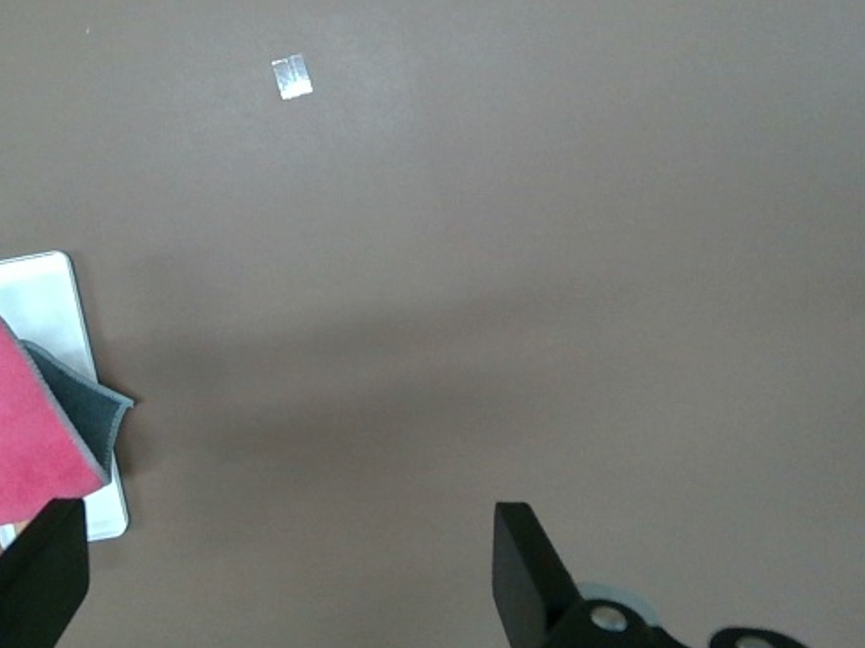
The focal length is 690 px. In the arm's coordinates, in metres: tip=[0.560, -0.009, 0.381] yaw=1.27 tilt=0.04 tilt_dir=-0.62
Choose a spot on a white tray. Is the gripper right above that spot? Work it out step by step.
White tray: at (31, 290)
Going straight down, the gripper lands at: (331, 270)
Gap right in the image ≈ -0.240 m
Gap up in the image ≈ -0.010 m
Image right, in the arm's axes = (cos(yaw), sin(yaw)) = (cos(1.27), sin(1.27)) = (0.296, 0.955)
Image up, in the arm's axes = (-sin(yaw), cos(yaw)) = (-0.955, 0.296)
Move = gap right × image right + gap up × image up = -0.240 × (0.296, 0.955) + (-0.010) × (-0.955, 0.296) = (-0.061, -0.232) m
New position = tip + move = (0.560, -0.009) + (-0.061, -0.232) = (0.499, -0.241) m
Length of the move = √((-0.061)² + (-0.232)²) = 0.240 m
Lined up (within 0.02 m)? 0.240 ≥ 0.02, so no
